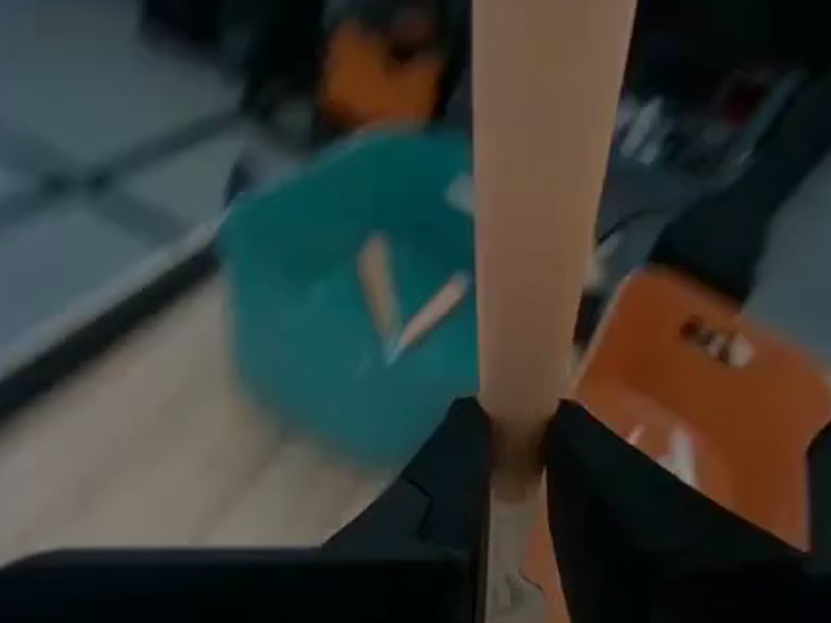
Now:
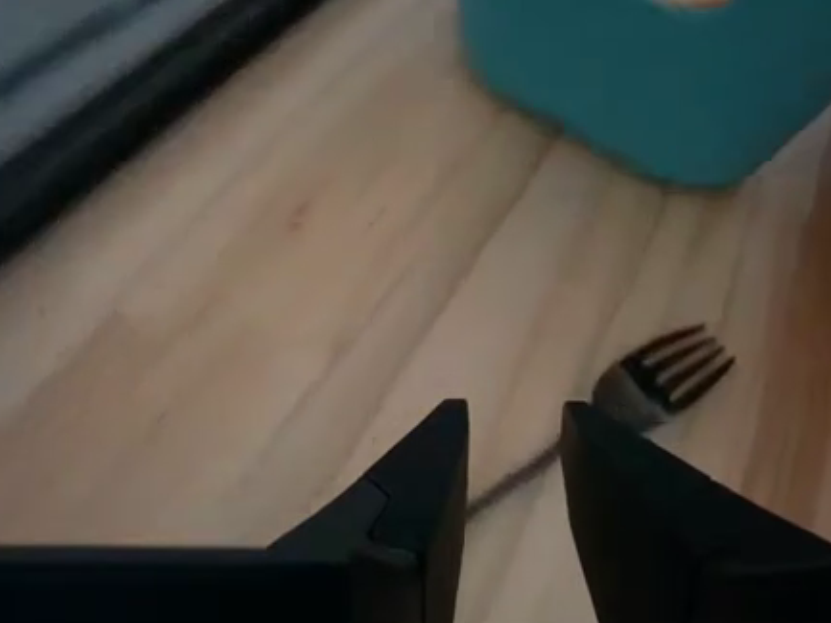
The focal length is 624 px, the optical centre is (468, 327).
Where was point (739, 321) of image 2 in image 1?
hidden
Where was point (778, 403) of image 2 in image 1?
hidden
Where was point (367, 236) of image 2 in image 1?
[139, 507]
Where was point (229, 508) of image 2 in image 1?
out of view
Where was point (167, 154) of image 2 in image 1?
out of view
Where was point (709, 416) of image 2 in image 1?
out of view
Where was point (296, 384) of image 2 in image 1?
hidden
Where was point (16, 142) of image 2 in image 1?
out of view
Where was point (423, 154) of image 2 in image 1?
[192, 444]
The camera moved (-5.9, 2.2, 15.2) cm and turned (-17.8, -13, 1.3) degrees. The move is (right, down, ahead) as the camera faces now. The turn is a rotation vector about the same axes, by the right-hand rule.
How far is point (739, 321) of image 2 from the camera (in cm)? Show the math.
Match in image 1: hidden, so can't triangulate
Estimated depth ≈ 24.3 cm
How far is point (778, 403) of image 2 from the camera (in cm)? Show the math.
Match in image 1: hidden, so can't triangulate
Estimated depth ≈ 22.6 cm
